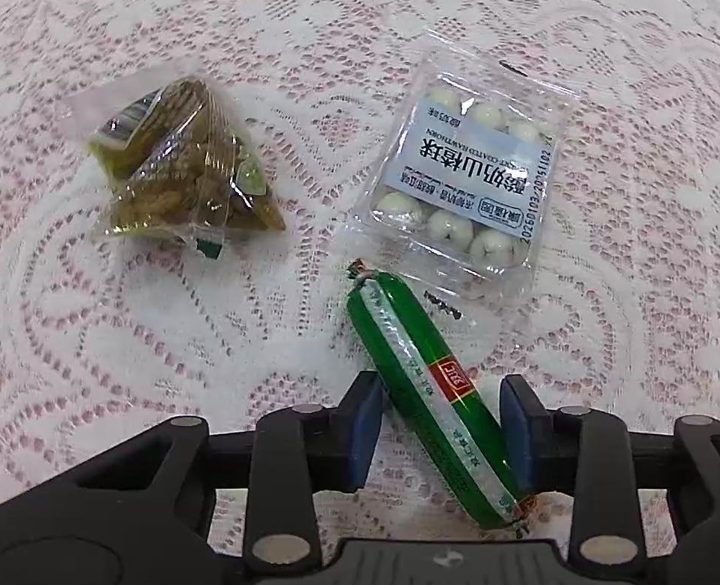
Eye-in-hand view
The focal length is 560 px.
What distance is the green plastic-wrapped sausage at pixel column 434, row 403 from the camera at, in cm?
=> Measured from the camera, the green plastic-wrapped sausage at pixel column 434, row 403 is 14.5 centimeters away.
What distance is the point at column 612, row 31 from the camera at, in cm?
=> Measured from the camera, the point at column 612, row 31 is 22.5 centimeters away.
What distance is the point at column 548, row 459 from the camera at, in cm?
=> Measured from the camera, the point at column 548, row 459 is 10.3 centimeters away.
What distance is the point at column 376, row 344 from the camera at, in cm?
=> Measured from the camera, the point at column 376, row 344 is 15.5 centimeters away.
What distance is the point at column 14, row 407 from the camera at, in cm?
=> Measured from the camera, the point at column 14, row 407 is 15.3 centimeters away.
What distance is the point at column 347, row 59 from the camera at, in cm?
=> Measured from the camera, the point at column 347, row 59 is 20.4 centimeters away.
